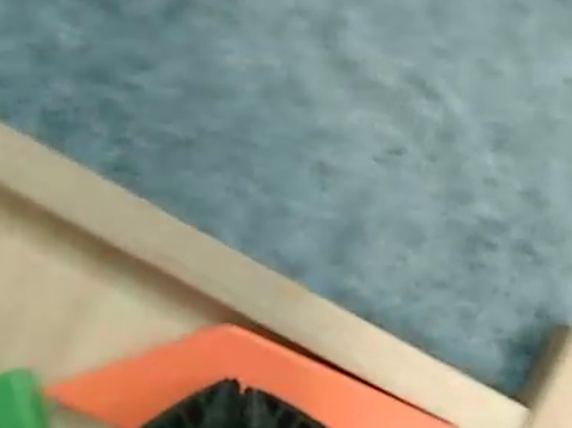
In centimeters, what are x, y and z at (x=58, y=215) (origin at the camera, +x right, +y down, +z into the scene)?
(-4.1, 0.0, 12.4)

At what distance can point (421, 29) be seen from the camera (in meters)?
0.143

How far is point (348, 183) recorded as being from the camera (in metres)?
0.138

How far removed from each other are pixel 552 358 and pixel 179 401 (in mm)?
72

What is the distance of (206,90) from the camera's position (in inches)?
5.41

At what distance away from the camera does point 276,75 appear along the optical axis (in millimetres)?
139

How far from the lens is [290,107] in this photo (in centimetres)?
13.9

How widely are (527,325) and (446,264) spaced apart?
0.021 meters

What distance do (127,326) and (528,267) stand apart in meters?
0.080

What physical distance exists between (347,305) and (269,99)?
4.3cm

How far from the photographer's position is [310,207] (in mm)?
137

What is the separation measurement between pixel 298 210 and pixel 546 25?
64 mm

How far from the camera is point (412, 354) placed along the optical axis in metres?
0.126

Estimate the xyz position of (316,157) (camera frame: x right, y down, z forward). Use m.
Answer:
(0.006, -0.011, 0.138)

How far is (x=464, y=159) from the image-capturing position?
0.140 m

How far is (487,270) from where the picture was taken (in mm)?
138

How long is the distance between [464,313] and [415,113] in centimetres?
4.1

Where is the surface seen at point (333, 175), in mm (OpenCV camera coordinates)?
(9, -8, 138)
